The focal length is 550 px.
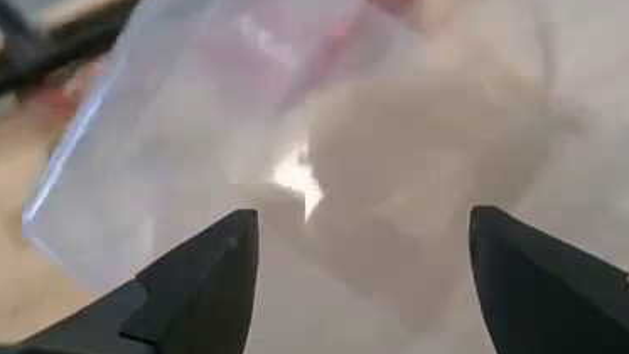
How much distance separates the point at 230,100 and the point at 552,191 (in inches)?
8.38

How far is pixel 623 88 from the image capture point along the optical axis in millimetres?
370

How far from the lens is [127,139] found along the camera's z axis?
0.336 meters

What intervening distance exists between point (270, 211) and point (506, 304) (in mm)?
246

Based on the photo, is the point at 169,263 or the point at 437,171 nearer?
the point at 169,263

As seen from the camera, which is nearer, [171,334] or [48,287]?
[171,334]

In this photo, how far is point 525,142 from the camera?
0.353m

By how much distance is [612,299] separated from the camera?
6.9cm

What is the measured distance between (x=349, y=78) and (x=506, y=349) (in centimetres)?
28.1

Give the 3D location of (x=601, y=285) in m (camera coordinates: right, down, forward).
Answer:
(0.038, 0.015, 0.073)

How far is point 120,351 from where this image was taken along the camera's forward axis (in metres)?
0.056

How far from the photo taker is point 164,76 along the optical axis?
348 mm

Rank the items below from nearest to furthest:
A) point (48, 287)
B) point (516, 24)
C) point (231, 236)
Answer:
1. point (231, 236)
2. point (48, 287)
3. point (516, 24)

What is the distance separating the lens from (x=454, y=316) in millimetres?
320

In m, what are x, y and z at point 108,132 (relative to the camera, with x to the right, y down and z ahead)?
(-0.126, -0.028, 0.335)

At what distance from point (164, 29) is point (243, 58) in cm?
5.5

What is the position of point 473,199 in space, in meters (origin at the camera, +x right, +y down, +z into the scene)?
(0.099, 0.014, 0.340)

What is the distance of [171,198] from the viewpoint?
0.329 metres

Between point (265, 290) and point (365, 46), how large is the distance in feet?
0.563

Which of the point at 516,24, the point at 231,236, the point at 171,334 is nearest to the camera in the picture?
the point at 171,334

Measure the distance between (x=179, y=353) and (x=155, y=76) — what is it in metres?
0.308

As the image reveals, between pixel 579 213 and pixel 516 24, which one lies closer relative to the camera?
pixel 579 213

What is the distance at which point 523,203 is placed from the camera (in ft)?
1.120
